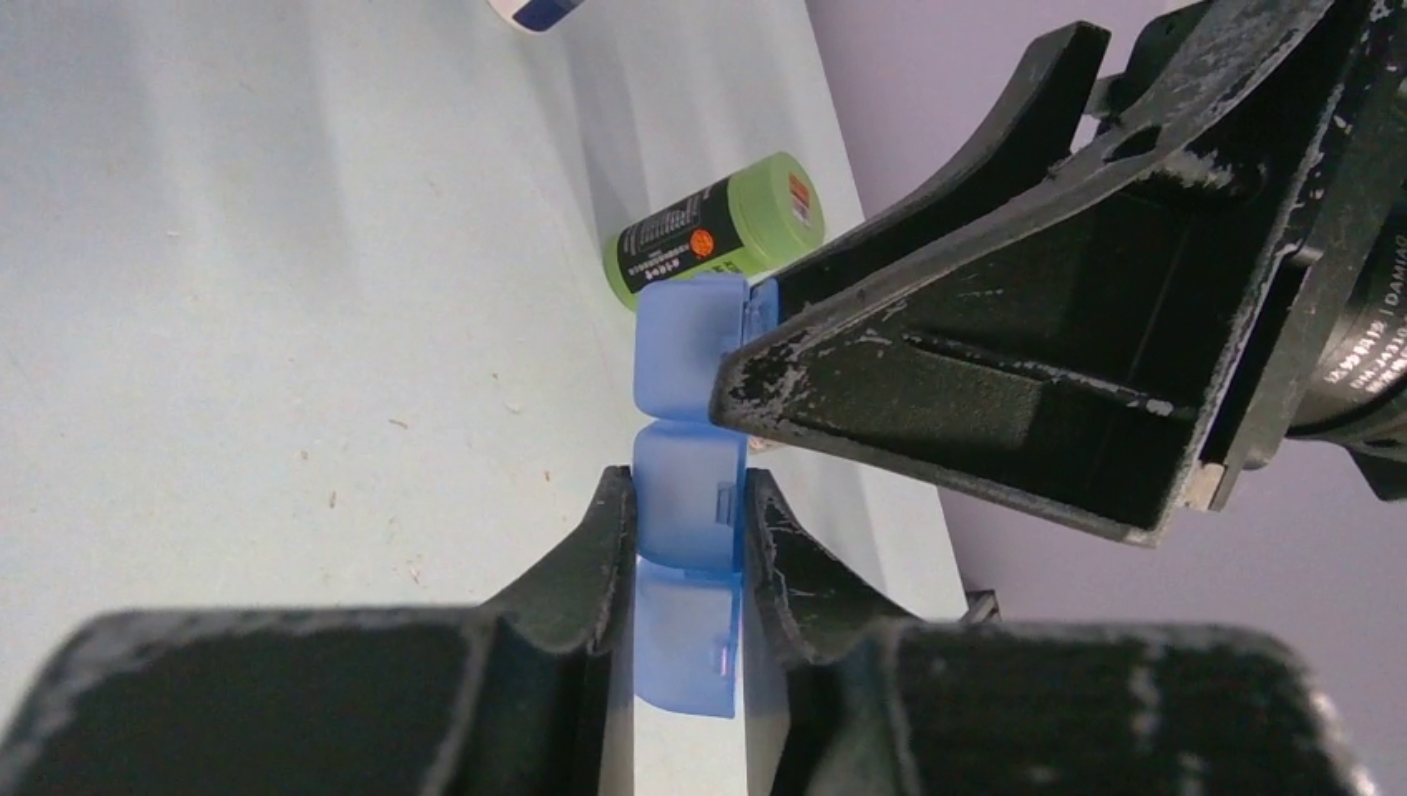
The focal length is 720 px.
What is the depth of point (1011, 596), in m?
0.76
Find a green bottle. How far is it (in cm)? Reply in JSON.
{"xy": [740, 228], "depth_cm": 33.2}
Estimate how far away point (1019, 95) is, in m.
0.17
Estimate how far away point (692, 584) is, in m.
0.13
